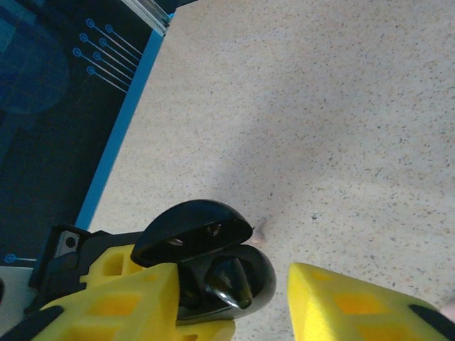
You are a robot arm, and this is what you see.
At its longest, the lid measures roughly 1.6 in.
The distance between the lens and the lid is 3.8 in.
